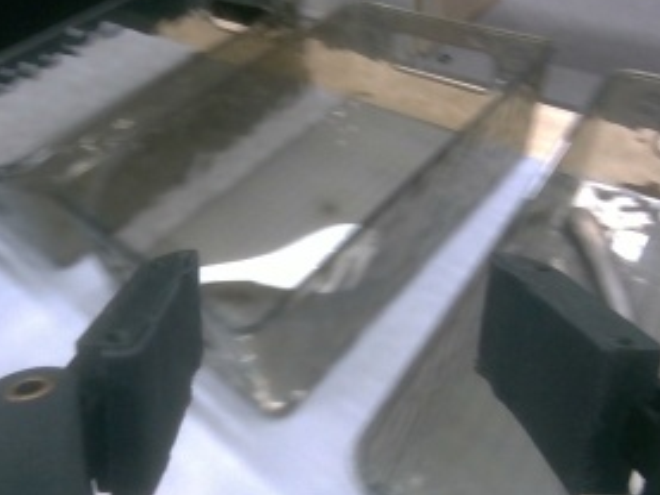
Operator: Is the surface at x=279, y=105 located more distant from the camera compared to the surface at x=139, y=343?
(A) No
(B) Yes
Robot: B
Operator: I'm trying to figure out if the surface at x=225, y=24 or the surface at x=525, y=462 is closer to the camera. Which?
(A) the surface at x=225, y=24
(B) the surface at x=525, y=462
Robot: B
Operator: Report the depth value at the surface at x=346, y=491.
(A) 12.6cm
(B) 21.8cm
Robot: B
